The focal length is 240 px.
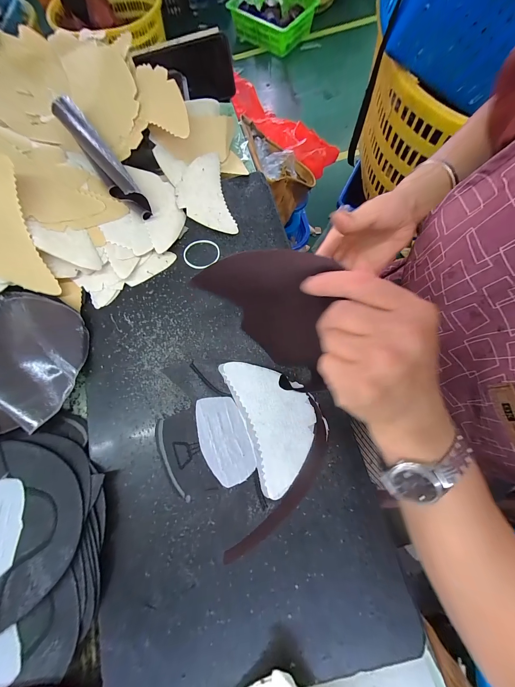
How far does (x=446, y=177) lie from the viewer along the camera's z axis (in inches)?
9.22

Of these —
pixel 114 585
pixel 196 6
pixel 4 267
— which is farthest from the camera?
pixel 196 6

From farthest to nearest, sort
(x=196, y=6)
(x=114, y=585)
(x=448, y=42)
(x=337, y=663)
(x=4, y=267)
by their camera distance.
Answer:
(x=196, y=6) > (x=448, y=42) > (x=4, y=267) > (x=114, y=585) > (x=337, y=663)

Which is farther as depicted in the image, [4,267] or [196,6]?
[196,6]

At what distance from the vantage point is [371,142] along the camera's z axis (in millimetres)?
587

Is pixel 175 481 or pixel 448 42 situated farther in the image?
pixel 448 42

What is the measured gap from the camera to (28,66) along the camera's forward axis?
13.12 inches

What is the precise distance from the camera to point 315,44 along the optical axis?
1.536 metres

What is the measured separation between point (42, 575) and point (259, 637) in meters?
0.219

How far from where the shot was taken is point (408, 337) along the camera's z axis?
0.400 ft

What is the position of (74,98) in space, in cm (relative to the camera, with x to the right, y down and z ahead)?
(-25.4, -34.1, 33.5)

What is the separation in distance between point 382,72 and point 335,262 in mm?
573

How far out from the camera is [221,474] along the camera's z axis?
0.261 metres

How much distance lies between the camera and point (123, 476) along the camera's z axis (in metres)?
0.273

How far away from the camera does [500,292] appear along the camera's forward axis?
170mm

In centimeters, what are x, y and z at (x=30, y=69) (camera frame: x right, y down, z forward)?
(-31.3, -37.7, 33.3)

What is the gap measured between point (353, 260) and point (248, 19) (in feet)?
7.292

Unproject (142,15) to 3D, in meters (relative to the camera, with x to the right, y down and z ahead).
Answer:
(-0.587, -1.672, 1.229)

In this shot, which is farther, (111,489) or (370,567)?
(111,489)

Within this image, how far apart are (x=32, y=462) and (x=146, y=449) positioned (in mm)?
130

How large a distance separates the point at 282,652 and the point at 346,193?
2.978 feet

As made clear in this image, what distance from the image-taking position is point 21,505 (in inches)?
10.33

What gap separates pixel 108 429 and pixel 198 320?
16.9 centimetres
